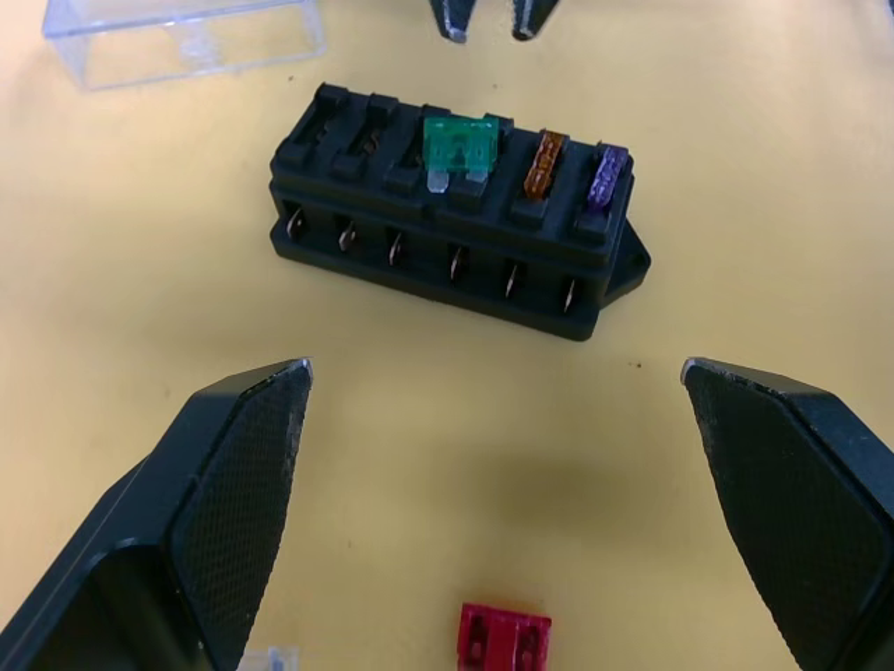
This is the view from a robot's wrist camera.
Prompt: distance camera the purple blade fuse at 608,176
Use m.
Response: About 0.128m from the camera.

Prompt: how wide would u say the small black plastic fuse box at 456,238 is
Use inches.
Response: 1.9in

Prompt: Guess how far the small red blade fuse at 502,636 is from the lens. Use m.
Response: Roughly 0.108m from the viewpoint.

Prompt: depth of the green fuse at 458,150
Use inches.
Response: Approximately 5.2in.

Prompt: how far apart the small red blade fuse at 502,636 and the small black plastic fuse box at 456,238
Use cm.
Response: Around 8.9cm.

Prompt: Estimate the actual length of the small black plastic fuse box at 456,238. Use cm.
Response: Roughly 10.2cm.

